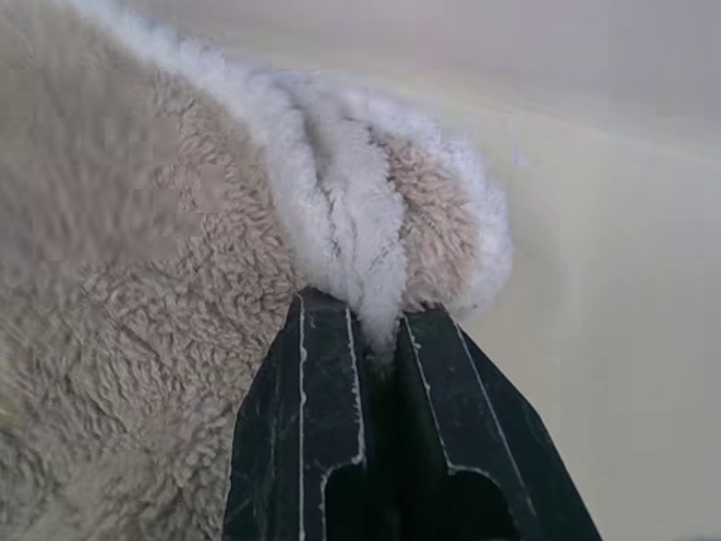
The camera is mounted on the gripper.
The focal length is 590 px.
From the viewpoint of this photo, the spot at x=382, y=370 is 0.08 m away.
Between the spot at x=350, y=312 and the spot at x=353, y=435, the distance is 0.02 m.
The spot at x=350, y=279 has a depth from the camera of 0.09 m.
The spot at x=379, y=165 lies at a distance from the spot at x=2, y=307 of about 0.06 m.
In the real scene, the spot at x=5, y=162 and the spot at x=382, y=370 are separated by 0.07 m, point to point.
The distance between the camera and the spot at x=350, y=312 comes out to 0.08 m.
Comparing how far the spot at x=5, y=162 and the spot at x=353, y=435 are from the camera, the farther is the spot at x=5, y=162.
